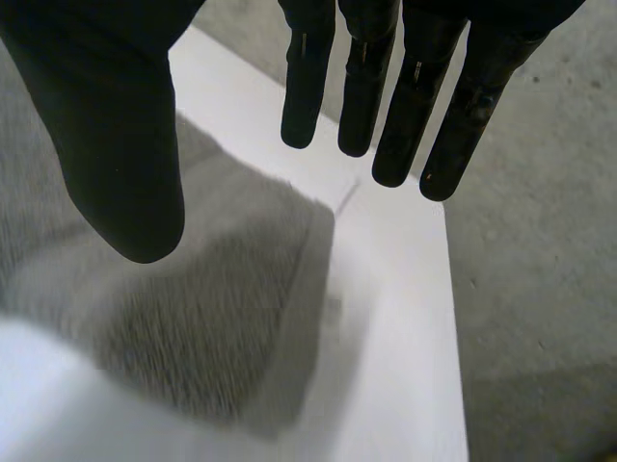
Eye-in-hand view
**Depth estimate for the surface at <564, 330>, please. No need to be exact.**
about 66 centimeters

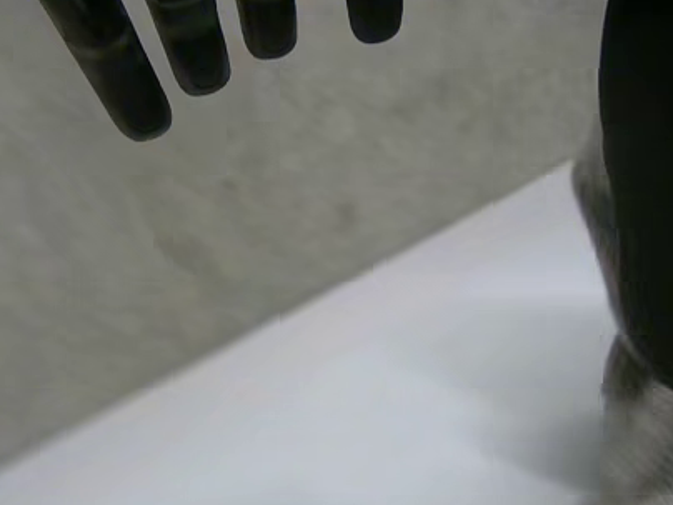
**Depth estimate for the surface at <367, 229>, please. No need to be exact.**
about 76 centimeters

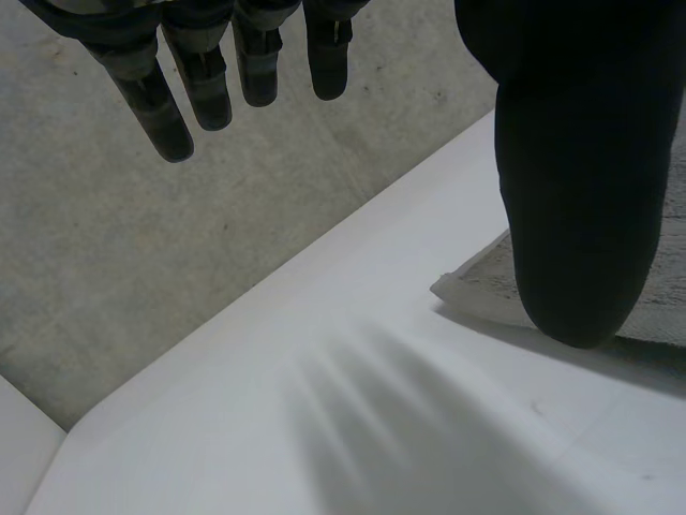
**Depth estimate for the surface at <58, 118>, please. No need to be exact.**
about 55 centimeters

